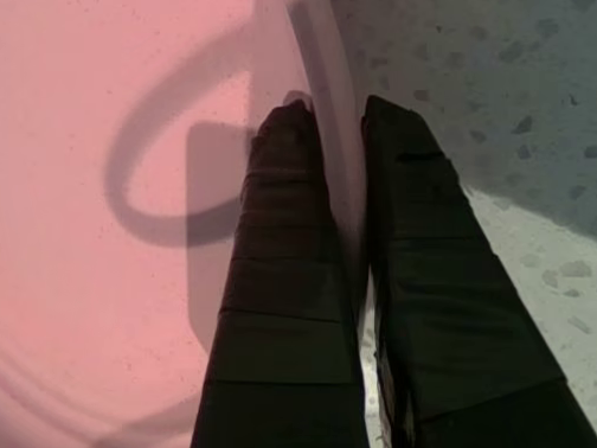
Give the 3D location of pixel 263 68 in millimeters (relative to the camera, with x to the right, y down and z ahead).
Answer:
(-6, -28, 135)

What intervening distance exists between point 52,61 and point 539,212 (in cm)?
10.5

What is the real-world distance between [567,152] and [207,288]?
0.081 meters

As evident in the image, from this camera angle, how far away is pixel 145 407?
0.620 ft

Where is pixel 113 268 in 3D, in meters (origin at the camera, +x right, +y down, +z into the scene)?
(-0.044, 0.010, 0.182)

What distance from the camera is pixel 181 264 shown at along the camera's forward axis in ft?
0.556

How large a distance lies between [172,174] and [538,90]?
76 mm

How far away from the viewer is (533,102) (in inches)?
4.79

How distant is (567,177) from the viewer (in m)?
0.125

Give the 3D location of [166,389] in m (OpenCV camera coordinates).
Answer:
(-0.032, 0.039, 0.185)

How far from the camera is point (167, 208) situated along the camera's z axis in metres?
0.165

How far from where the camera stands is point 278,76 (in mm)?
134

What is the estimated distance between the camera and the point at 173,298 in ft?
0.574

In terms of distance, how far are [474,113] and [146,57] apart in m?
0.065

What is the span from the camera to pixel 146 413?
189 millimetres

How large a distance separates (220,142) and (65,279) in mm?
68

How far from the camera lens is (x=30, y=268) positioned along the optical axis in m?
0.197
